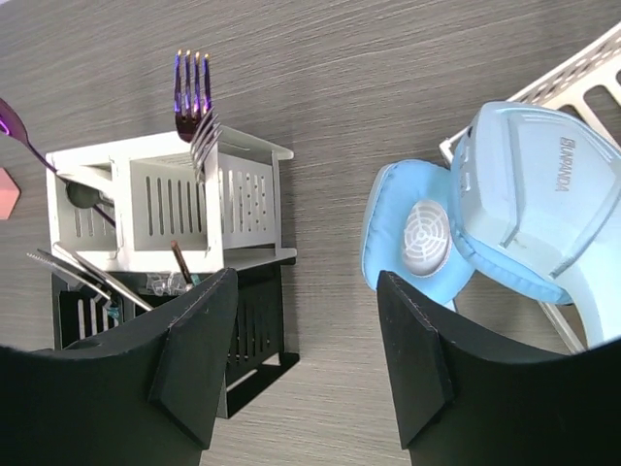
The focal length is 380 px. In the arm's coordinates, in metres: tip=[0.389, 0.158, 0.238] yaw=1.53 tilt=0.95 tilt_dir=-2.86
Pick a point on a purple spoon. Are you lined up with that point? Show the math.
Purple spoon: at (12, 125)
Going straight down, the gripper lands at: (386, 259)
Error right in the picture ~ -0.288 m
Error up in the picture ~ 0.105 m
Picture right, in the arm's axes = (cos(yaw), sin(yaw)) = (cos(1.53), sin(1.53)) = (0.041, 0.999)
Picture up, in the arm's axes = (-sin(yaw), cos(yaw)) = (-0.999, 0.041)
Move = error right * picture right + error up * picture up = -0.288 * (0.041, 0.999) + 0.105 * (-0.999, 0.041) = (-0.117, -0.283) m
New position = tip + move = (0.389, 0.158) + (-0.117, -0.283) = (0.272, -0.125) m
Length of the move = sqrt((-0.117)**2 + (-0.283)**2) = 0.306 m
Lined up (within 0.02 m)? 0.306 >= 0.02, so no
